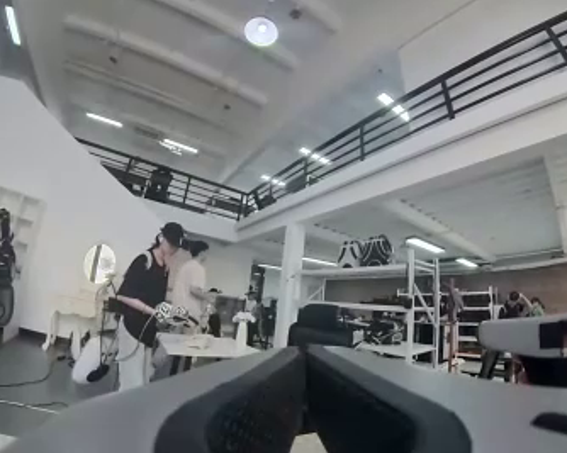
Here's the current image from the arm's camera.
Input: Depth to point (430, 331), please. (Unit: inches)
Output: About 103.2 inches from the camera.
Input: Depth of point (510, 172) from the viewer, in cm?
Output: Estimated at 224.6 centimetres.
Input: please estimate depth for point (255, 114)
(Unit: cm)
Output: 639.4 centimetres from the camera.
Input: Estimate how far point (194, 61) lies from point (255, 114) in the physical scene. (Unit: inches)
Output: That's roughly 80.7 inches.
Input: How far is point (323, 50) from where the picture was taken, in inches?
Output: Point (323, 50) sits about 174.5 inches away.
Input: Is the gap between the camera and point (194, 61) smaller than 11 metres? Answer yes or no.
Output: Yes
